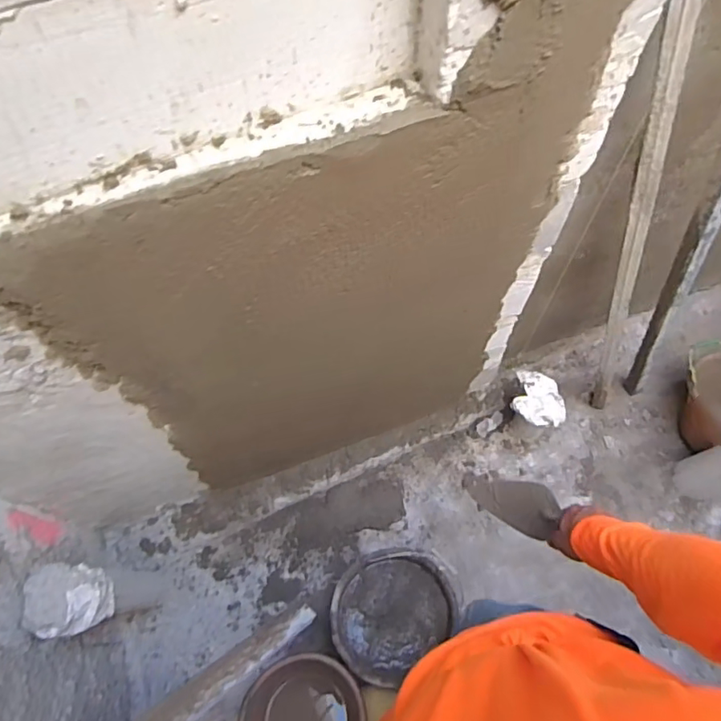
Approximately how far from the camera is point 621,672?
0.429m

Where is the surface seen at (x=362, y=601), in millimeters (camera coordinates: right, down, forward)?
(4, 553, 1234)

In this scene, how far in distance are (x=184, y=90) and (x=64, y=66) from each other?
0.352 feet

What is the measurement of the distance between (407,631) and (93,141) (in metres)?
1.120

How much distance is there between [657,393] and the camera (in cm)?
157.4

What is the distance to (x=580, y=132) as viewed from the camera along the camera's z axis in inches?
29.21

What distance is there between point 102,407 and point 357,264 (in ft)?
1.614

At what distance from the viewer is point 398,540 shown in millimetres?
1447

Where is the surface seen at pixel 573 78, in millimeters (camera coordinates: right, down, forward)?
(254, -337, 641)

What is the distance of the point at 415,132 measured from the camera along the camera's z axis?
0.614m

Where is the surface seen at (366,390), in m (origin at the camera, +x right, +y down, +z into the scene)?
(0.014, 0.075, 1.333)

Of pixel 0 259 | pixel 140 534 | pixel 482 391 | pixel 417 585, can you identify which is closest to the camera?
pixel 0 259

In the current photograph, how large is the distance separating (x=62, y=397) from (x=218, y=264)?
35.0 centimetres

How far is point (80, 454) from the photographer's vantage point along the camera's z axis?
3.324 ft

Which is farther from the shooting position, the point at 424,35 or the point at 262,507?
the point at 262,507

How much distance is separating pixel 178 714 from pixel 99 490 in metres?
0.696

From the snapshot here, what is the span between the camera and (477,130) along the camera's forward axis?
649 mm

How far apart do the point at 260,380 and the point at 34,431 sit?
0.401 metres

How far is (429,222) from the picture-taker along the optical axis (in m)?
0.776

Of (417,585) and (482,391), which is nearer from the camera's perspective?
(417,585)

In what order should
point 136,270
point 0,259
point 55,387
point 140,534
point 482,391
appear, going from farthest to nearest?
point 482,391 > point 140,534 > point 55,387 > point 136,270 > point 0,259

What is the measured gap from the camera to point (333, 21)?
1.774 ft

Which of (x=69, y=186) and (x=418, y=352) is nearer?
(x=69, y=186)
